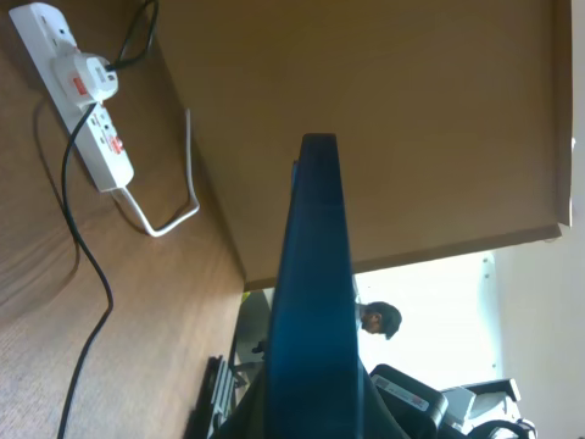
Please compare the point at <469, 272> and the point at <534, 68> and say which is nearer to the camera. -> the point at <534, 68>
How far does the point at <363, 32> lie from the point of view of this shot? -> 0.745 m
Is the point at <475, 326> or the point at <9, 76> the nearer one? -> the point at <9, 76>
I need the actual distance from the point at <475, 326> to the point at <361, 94>, not the on-screen one. -> 2.534 m
With the point at <361, 94> as zero, what's the depth of the point at <486, 282>? -> 1.853 m
distance from the point at <469, 272> to the point at <363, 32>? -> 2.292 m
From the point at <534, 68>, how far is the point at <9, 76>? -> 0.835 m
